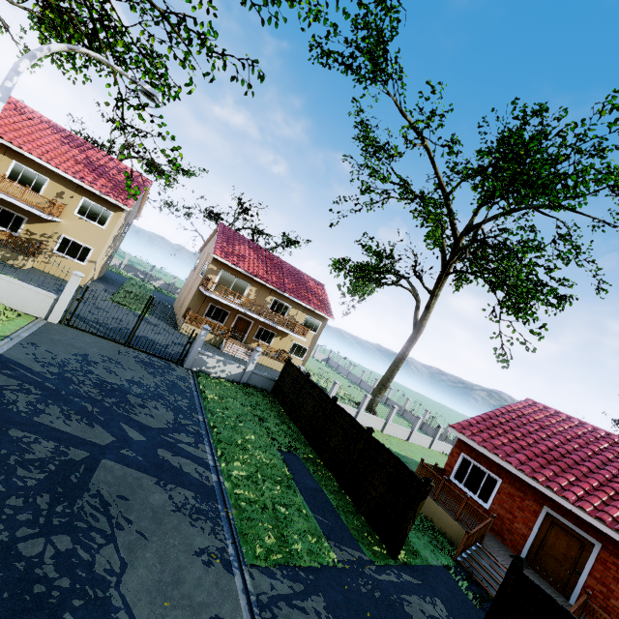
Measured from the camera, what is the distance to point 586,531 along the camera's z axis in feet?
35.4

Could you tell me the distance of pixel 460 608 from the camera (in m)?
8.59

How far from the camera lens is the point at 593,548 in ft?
34.5

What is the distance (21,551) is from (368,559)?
806 centimetres

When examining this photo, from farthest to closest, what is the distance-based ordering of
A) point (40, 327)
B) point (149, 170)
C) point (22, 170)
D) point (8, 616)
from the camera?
point (149, 170), point (22, 170), point (40, 327), point (8, 616)

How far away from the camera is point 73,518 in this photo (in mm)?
5871

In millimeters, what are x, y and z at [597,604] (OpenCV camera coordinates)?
(9239, 9456, 9938)

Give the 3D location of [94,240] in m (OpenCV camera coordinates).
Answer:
(-15.69, -5.04, 22.56)

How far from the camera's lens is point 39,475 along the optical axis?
640cm

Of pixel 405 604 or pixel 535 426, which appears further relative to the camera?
pixel 535 426

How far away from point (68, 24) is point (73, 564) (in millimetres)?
16948

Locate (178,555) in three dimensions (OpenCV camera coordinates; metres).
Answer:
(-2.64, 4.95, 6.23)

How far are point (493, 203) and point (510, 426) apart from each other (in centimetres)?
1246

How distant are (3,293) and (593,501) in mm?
24300

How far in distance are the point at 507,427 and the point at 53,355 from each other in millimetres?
19865

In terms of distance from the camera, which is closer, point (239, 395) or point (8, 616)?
point (8, 616)

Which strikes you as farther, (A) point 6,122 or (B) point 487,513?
(A) point 6,122

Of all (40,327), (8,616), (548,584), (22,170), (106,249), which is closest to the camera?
(8,616)

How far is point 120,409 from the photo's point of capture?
1009cm

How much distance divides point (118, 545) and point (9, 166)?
25.2 m

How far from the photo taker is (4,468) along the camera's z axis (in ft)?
20.2

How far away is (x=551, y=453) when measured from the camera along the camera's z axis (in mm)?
13320

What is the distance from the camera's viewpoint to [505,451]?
1348cm
